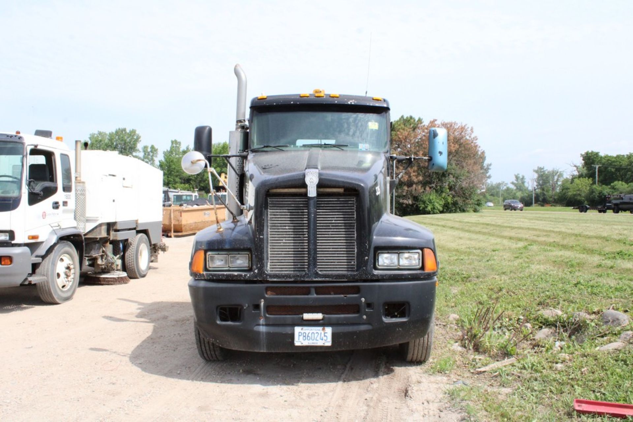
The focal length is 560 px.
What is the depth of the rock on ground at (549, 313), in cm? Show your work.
Endpoints: (541, 313), (561, 311)
True span ≈ 23.4 cm
Span in the image = √((561 - 541)² + (313 - 311)²) = 20 px
Depth = focal length × true span / span in the image = 560 × 23.4 / 20 = 655.2 cm
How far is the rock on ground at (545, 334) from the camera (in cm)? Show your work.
Endpoints: (533, 337), (554, 330)
True span ≈ 22.9 cm
Span in the image = √((554 - 533)² + (337 - 330)²) = 22 px
Depth = focal length × true span / span in the image = 560 × 22.9 / 22 = 582.9 cm
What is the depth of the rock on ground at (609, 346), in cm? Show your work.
Endpoints: (596, 348), (625, 344)
True span ≈ 26.3 cm
Span in the image = √((625 - 596)² + (348 - 344)²) = 29 px
Depth = focal length × true span / span in the image = 560 × 26.3 / 29 = 507.9 cm
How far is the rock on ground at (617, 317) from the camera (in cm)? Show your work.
Endpoints: (601, 315), (629, 322)
True span ≈ 30.7 cm
Span in the image = √((629 - 601)² + (322 - 315)²) = 29 px
Depth = focal length × true span / span in the image = 560 × 30.7 / 29 = 592.8 cm
